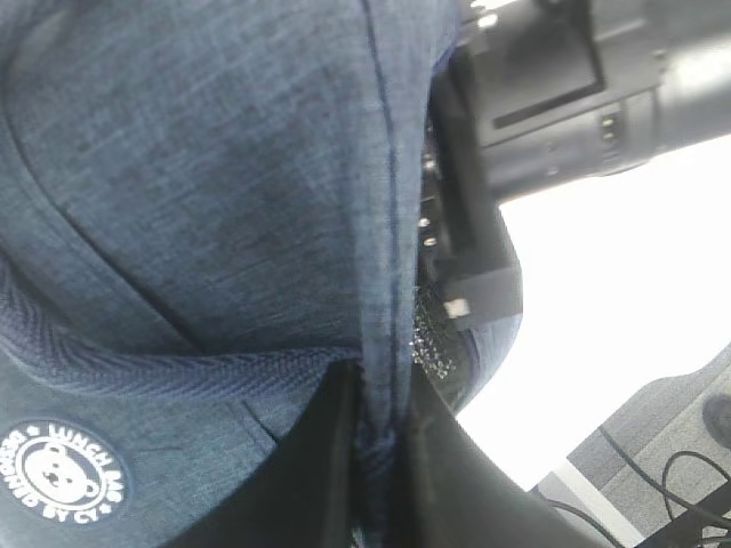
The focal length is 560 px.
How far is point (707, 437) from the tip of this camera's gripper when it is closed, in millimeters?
1649

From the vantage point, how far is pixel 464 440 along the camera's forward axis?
8.7 cm

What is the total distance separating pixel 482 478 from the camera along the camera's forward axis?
76 mm

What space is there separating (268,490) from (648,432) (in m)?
1.56

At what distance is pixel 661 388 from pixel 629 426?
126 mm

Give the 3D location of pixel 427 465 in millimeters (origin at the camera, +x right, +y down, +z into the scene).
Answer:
(9, 30, 80)

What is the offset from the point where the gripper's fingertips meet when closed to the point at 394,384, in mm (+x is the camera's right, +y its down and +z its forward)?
(3, -9, -23)

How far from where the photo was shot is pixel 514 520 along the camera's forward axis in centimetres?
6.6

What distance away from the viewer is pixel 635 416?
4.573ft

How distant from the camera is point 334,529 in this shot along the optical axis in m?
0.07

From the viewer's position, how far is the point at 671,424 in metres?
1.42

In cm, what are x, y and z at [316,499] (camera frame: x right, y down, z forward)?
(-0.6, 3.1, 7.1)

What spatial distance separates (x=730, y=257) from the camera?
387 mm

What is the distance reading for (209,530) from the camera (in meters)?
0.06

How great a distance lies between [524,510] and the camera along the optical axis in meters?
0.07

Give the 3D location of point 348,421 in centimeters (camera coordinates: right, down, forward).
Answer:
(-0.3, 2.8, 9.4)

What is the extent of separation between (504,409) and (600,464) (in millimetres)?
1212

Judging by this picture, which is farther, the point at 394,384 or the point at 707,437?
the point at 707,437
